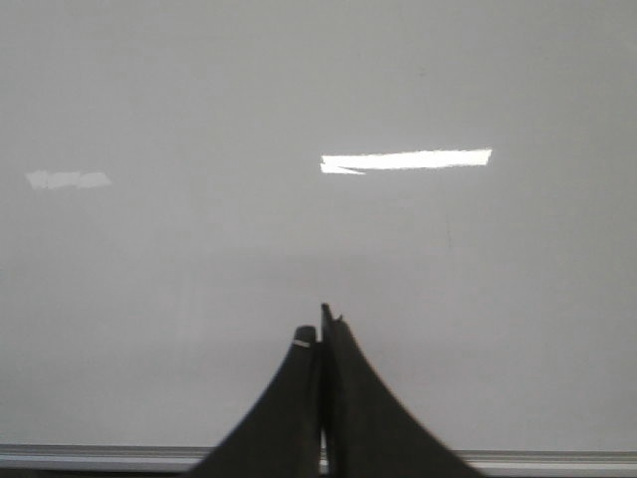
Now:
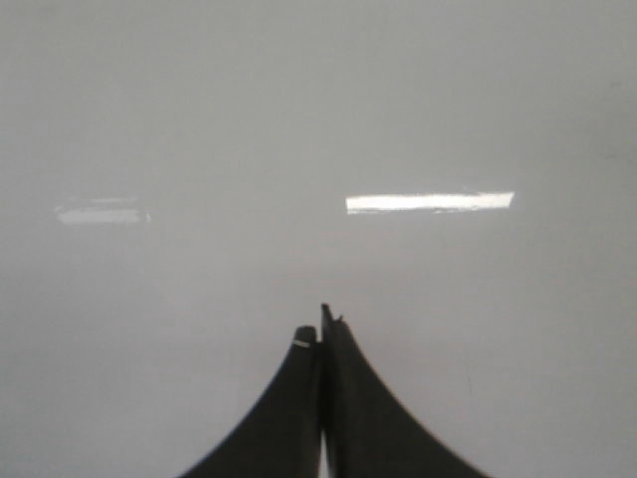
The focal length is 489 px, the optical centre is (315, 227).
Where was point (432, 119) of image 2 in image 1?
out of view
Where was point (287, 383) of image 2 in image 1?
on the gripper
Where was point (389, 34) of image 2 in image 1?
out of view
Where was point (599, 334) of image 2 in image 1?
[595, 170]
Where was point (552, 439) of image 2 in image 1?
[540, 296]
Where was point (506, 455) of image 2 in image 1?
[487, 317]
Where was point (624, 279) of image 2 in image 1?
[625, 104]
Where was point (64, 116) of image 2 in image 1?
out of view
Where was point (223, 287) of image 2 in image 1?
[156, 137]
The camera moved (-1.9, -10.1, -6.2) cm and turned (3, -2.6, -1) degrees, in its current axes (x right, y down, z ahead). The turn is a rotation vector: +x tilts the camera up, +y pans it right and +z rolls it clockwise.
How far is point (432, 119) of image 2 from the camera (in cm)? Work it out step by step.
In image 1: out of view, so can't triangulate
Depth by eye ≈ 40.6 cm
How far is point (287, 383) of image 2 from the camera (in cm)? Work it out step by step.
In image 1: it moves with the camera, so can't triangulate
Depth by eye ≈ 8.6 cm
